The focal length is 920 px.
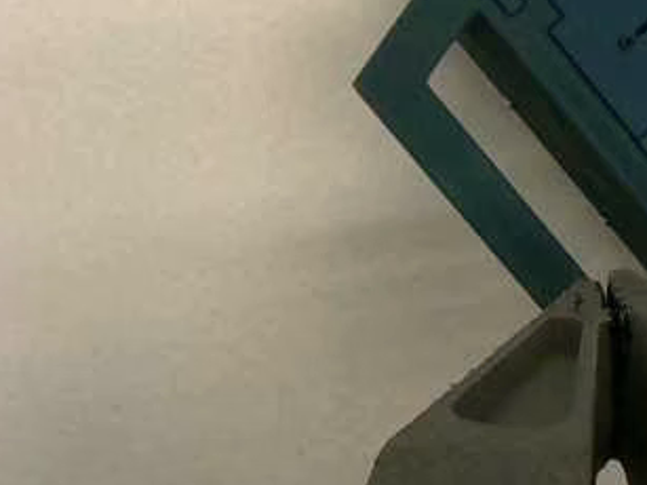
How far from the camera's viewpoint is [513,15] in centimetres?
22.8

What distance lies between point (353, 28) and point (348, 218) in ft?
0.218

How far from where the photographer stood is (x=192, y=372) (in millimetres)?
338

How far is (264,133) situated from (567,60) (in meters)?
0.128

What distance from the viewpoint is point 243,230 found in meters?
0.331

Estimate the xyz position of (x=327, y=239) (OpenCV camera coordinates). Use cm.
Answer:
(0.3, -0.1, 32.9)

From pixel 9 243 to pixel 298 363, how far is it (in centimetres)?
10.3

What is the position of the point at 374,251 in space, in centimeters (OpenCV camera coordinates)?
(1.9, 0.3, 32.9)

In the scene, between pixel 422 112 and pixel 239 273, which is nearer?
pixel 422 112

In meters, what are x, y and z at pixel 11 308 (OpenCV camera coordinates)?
(-0.100, 0.021, 0.339)

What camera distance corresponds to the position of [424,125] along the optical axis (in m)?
0.234

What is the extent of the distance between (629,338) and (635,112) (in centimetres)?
12.8

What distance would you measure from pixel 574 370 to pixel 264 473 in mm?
252

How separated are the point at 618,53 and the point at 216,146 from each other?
0.151 meters

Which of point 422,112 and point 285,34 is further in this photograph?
point 285,34

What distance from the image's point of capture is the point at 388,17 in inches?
12.58

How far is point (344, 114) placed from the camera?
0.324 m

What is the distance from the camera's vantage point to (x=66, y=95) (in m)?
0.330

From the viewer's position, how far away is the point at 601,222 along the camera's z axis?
1.047 ft

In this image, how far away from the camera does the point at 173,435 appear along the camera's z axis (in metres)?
0.341
